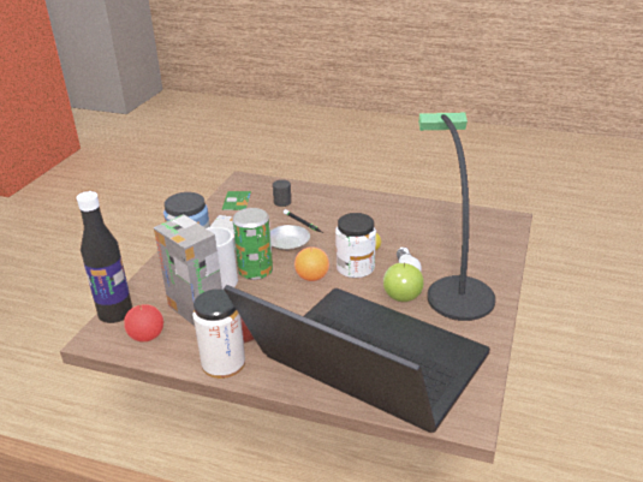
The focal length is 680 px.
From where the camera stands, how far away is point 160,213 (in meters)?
2.82

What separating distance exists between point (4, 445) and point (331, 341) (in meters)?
0.39

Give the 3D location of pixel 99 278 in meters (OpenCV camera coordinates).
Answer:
(-0.364, 0.061, 1.124)

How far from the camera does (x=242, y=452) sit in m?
1.76

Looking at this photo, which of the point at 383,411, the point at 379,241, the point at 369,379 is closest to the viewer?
the point at 369,379

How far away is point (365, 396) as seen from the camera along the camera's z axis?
97.6cm

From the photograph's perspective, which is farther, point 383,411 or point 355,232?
point 355,232

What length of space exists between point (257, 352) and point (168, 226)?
9.95 inches

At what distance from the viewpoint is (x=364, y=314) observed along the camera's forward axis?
3.803 ft

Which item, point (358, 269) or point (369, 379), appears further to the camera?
point (358, 269)

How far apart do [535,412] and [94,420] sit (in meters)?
1.22

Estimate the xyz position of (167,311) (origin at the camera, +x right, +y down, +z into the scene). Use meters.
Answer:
(-0.270, 0.125, 1.198)

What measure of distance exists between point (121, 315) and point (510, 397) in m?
1.18

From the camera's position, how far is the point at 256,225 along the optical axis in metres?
1.21

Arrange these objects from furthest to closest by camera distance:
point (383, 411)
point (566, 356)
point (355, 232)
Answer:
point (566, 356) → point (355, 232) → point (383, 411)

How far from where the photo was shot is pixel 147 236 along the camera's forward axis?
267.2cm

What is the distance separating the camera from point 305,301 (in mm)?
1214

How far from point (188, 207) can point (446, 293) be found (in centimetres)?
49.6

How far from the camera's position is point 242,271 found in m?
1.27

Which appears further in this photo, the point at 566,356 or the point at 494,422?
the point at 566,356

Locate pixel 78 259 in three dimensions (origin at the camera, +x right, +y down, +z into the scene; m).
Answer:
(-0.899, 0.067, 2.548)

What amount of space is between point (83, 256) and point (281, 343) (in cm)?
36.7

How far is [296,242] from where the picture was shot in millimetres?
1371
